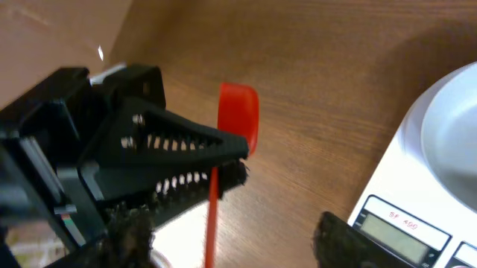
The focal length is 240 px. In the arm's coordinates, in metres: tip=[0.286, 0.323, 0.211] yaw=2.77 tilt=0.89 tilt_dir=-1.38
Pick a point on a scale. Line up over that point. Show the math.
Scale: pixel (410, 215)
Spot straight below the gripper: (346, 212)
Error right in the picture ≈ 0.059 m
Error up in the picture ≈ -0.002 m
Picture right, in the arm's axes = (cos(yaw), sin(yaw)) = (cos(2.77), sin(2.77)) = (-0.932, 0.363)
Picture up, in the arm's axes = (-sin(yaw), cos(yaw)) = (-0.363, -0.932)
Move = error right × picture right + error up × picture up = 0.059 × (-0.932, 0.363) + (-0.002) × (-0.363, -0.932) = (-0.054, 0.023) m
New position = tip + move = (0.286, 0.323) + (-0.054, 0.023) = (0.232, 0.346) m
Length of the move = √((-0.054)² + 0.023²) = 0.059 m
Lined up before the move (within 0.02 m)? 0.059 ≥ 0.02, so no
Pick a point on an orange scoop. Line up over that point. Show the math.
Orange scoop: pixel (237, 122)
Spot straight below the gripper: (346, 212)
Error right in the picture ≈ -0.027 m
Error up in the picture ≈ 0.059 m
Picture right, in the arm's axes = (cos(yaw), sin(yaw)) = (cos(2.77), sin(2.77)) = (-0.932, 0.363)
Picture up, in the arm's axes = (-sin(yaw), cos(yaw)) = (-0.363, -0.932)
Move = error right × picture right + error up × picture up = -0.027 × (-0.932, 0.363) + 0.059 × (-0.363, -0.932) = (0.004, -0.065) m
New position = tip + move = (0.286, 0.323) + (0.004, -0.065) = (0.290, 0.258) m
Length of the move = √(0.004² + (-0.065)²) = 0.065 m
Lined up before the move (within 0.02 m)? 0.065 ≥ 0.02, so no
